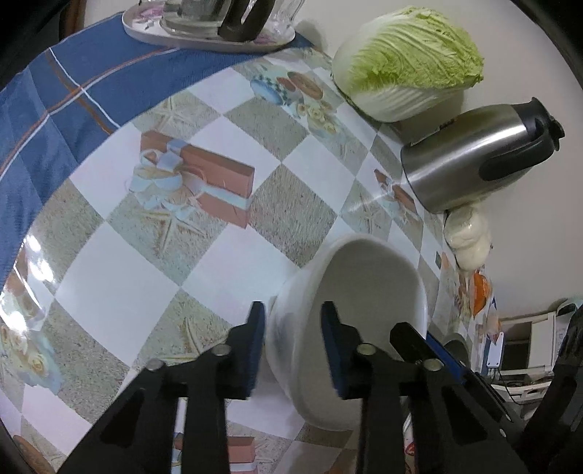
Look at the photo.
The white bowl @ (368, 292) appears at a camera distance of 16 cm.
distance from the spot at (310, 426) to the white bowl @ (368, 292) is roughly 12 cm
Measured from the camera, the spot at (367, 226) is 21 cm away.
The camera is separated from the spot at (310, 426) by 14 cm.
